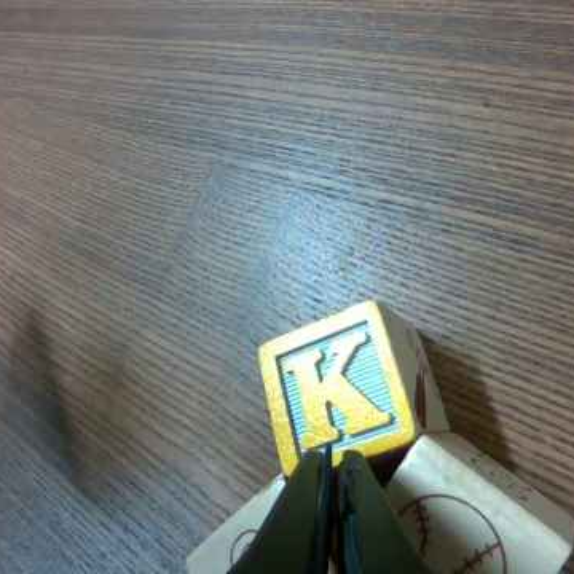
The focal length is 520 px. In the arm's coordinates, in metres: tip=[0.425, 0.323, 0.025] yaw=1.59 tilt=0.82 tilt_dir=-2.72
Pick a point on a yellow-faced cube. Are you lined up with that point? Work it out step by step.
Yellow-faced cube: at (351, 393)
Spot straight below the gripper: (391, 469)
Error right in the image ≈ 0.002 m
Error up in the image ≈ 0.015 m
Image right, in the arm's axes = (cos(yaw), sin(yaw)) = (cos(1.59), sin(1.59)) = (-0.019, 1.000)
Image up, in the arm's axes = (-sin(yaw), cos(yaw)) = (-1.000, -0.019)
Move = error right * image right + error up * image up = 0.002 * (-0.019, 1.000) + 0.015 * (-1.000, -0.019) = (-0.015, 0.002) m
New position = tip + move = (0.425, 0.323) + (-0.015, 0.002) = (0.410, 0.325) m
Length of the move = sqrt((-0.015)^2 + 0.002^2) = 0.015 m
Lined up (within 0.02 m)? 0.015 < 0.02, so yes
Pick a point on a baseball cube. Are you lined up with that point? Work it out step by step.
Baseball cube: at (235, 531)
Spot straight below the gripper: (391, 469)
Error right in the image ≈ -0.024 m
Error up in the image ≈ -0.012 m
Image right, in the arm's axes = (cos(yaw), sin(yaw)) = (cos(1.59), sin(1.59)) = (-0.019, 1.000)
Image up, in the arm's axes = (-sin(yaw), cos(yaw)) = (-1.000, -0.019)
Move = error right * image right + error up * image up = -0.024 * (-0.019, 1.000) + (-0.012) * (-1.000, -0.019) = (0.012, -0.024) m
New position = tip + move = (0.425, 0.323) + (0.012, -0.024) = (0.437, 0.299) m
Length of the move = sqrt(0.012^2 + (-0.024)^2) = 0.027 m
Lined up (within 0.02 m)? 0.027 >= 0.02, so no
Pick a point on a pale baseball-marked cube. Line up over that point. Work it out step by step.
Pale baseball-marked cube: at (483, 525)
Spot straight below the gripper: (391, 469)
Error right in the image ≈ 0.026 m
Error up in the image ≈ -0.007 m
Image right, in the arm's axes = (cos(yaw), sin(yaw)) = (cos(1.59), sin(1.59)) = (-0.019, 1.000)
Image up, in the arm's axes = (-sin(yaw), cos(yaw)) = (-1.000, -0.019)
Move = error right * image right + error up * image up = 0.026 * (-0.019, 1.000) + (-0.007) * (-1.000, -0.019) = (0.007, 0.026) m
New position = tip + move = (0.425, 0.323) + (0.007, 0.026) = (0.432, 0.349) m
Length of the move = sqrt(0.007^2 + 0.026^2) = 0.027 m
Lined up before the move (within 0.02 m)? 0.027 >= 0.02, so no
